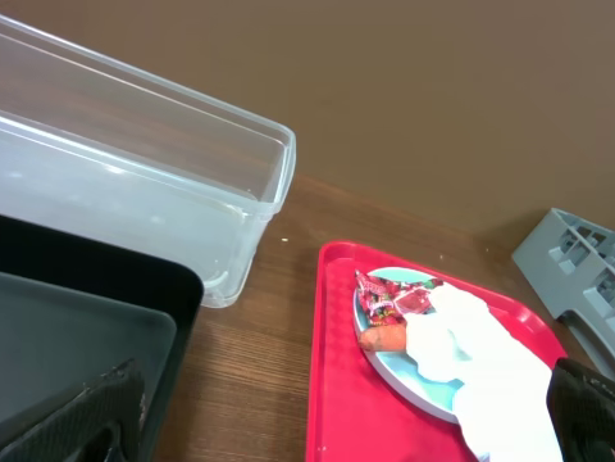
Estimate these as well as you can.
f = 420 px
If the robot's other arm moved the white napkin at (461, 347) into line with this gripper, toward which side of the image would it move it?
left

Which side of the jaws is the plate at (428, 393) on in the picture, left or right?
right

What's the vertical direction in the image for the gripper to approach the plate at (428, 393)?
down

